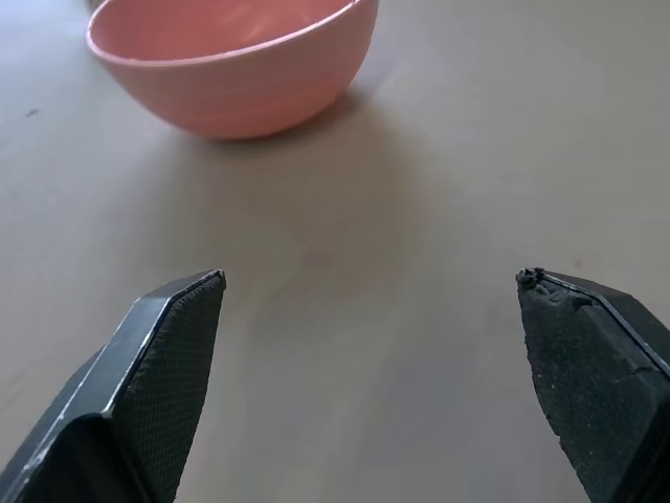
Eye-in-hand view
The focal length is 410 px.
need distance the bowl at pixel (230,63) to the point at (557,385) Looks like 5 inches.
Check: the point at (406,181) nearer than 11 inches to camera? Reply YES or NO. YES
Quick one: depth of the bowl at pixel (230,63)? Somewhere near 5 inches.
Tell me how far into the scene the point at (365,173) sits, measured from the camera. 7 inches from the camera.
